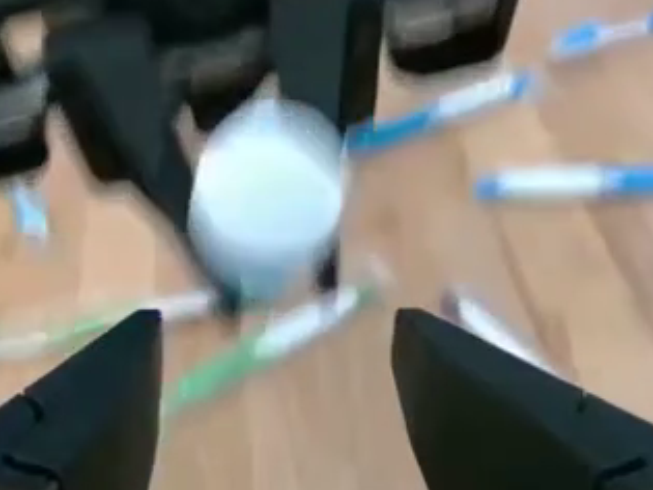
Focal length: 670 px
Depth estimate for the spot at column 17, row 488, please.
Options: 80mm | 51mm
51mm
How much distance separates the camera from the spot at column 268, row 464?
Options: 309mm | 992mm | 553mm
309mm
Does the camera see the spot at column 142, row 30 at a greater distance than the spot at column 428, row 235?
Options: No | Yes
No
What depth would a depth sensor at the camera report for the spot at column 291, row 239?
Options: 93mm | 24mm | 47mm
93mm
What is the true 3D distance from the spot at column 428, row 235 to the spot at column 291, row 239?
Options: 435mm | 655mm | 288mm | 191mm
288mm
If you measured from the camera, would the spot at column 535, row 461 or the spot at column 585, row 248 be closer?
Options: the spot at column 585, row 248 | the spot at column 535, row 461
the spot at column 535, row 461
